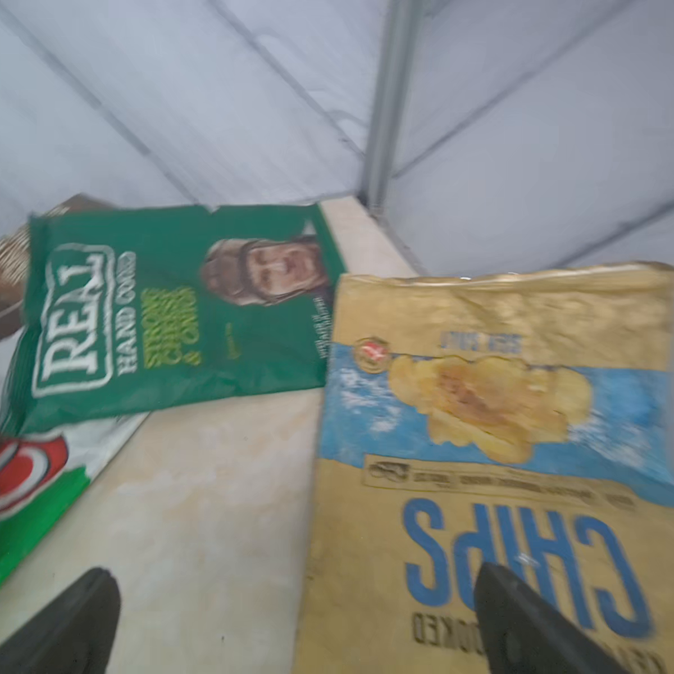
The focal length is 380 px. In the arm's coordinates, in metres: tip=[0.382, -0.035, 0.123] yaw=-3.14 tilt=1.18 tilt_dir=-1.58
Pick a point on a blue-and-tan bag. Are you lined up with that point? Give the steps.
Blue-and-tan bag: at (496, 409)
Where the gripper would land if lowered vertically: (294, 638)
Offset right in the picture ≈ 0.128 m
Offset up in the picture ≈ 0.115 m
Picture right, in the arm's axes = (cos(yaw), sin(yaw)) = (cos(-3.14), sin(-3.14)) = (-1.000, -0.002)
Picture up, in the arm's axes = (-sin(yaw), cos(yaw)) = (0.002, -1.000)
Move = offset right × picture right + offset up × picture up = 0.128 × (-1.000, -0.002) + 0.115 × (0.002, -1.000) = (-0.128, -0.115) m
Target = tip + move = (0.382, -0.035) + (-0.128, -0.115) = (0.254, -0.150) m
Length of the move = √((-0.128)² + (-0.115)²) = 0.172 m
Lined up (within 0.02 m)? 0.172 ≥ 0.02, so no
